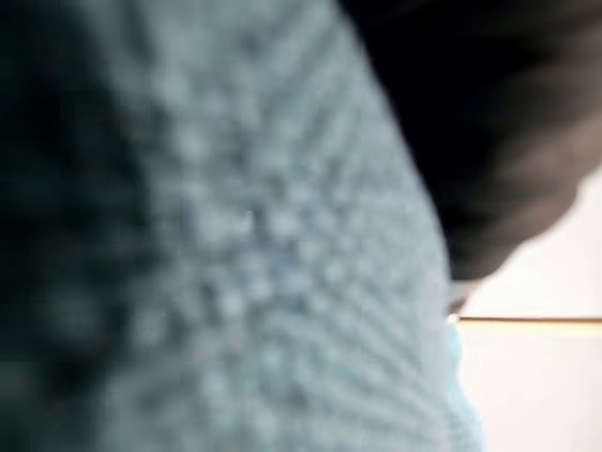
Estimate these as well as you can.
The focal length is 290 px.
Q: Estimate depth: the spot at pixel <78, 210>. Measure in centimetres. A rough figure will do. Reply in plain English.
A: The range from the camera to the spot at pixel <78, 210> is 3 centimeters.
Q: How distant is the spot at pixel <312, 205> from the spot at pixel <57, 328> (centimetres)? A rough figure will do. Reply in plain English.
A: The direct distance between the spot at pixel <57, 328> and the spot at pixel <312, 205> works out to 3 centimeters.
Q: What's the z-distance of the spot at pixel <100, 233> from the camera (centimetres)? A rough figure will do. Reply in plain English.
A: In camera coordinates, the spot at pixel <100, 233> has a depth of 3 centimeters.
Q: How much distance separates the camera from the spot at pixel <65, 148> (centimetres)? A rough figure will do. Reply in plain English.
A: The spot at pixel <65, 148> has a depth from the camera of 3 centimeters.
